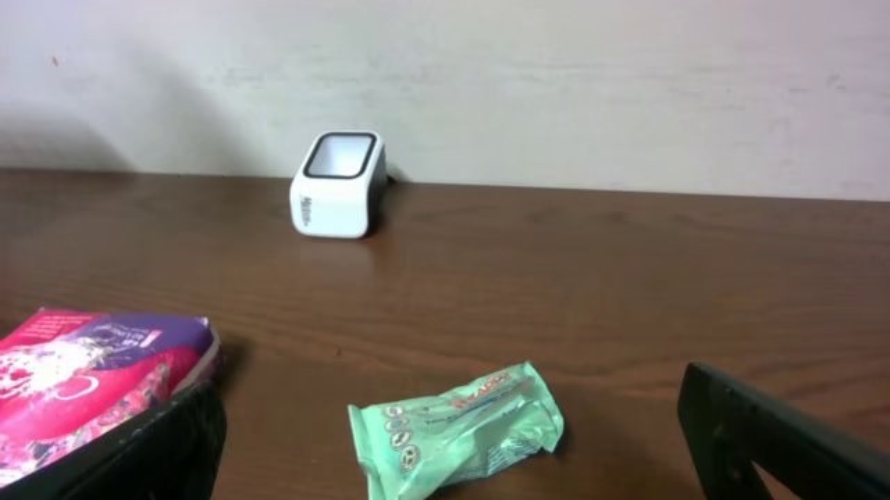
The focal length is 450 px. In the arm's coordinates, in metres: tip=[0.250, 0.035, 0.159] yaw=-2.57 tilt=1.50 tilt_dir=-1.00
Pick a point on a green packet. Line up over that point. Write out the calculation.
Green packet: at (440, 439)
Going straight down, the gripper lands: below the image
Gap right in the image ≈ -0.005 m
Gap up in the image ≈ 0.097 m
Image right, in the arm's axes = (cos(yaw), sin(yaw)) = (cos(-2.57), sin(-2.57)) = (-0.841, -0.541)
Image up, in the arm's axes = (-sin(yaw), cos(yaw)) = (0.541, -0.841)
Move = gap right × image right + gap up × image up = -0.005 × (-0.841, -0.541) + 0.097 × (0.541, -0.841) = (0.057, -0.079) m
Goal = tip + move = (0.250, 0.035) + (0.057, -0.079) = (0.307, -0.044) m
Length of the move = √(0.057² + (-0.079)²) = 0.097 m
Lined up before moving (within 0.02 m)? 0.097 ≥ 0.02, so no
